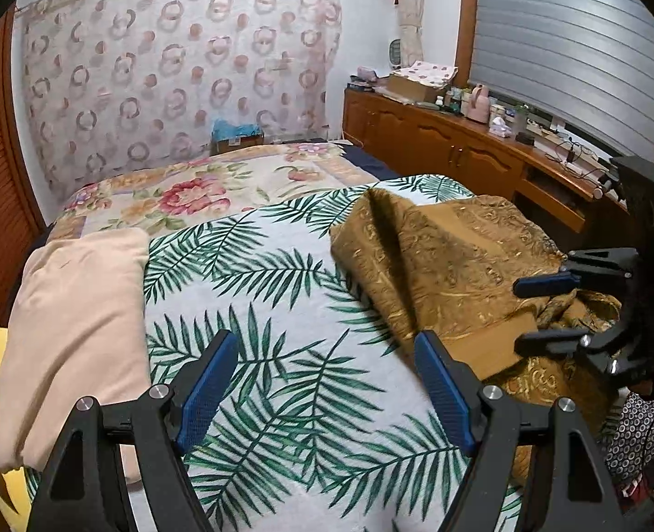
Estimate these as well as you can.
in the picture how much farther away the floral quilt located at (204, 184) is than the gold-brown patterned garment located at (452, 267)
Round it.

roughly 30 in

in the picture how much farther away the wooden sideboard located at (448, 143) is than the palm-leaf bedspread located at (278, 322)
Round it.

roughly 44 in

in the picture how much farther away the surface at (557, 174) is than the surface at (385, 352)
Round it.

roughly 27 in

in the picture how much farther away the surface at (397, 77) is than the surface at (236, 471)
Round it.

roughly 55 in

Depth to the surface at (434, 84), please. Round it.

roughly 57 in

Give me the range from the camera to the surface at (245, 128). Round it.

roughly 67 in

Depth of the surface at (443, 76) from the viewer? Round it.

roughly 57 in

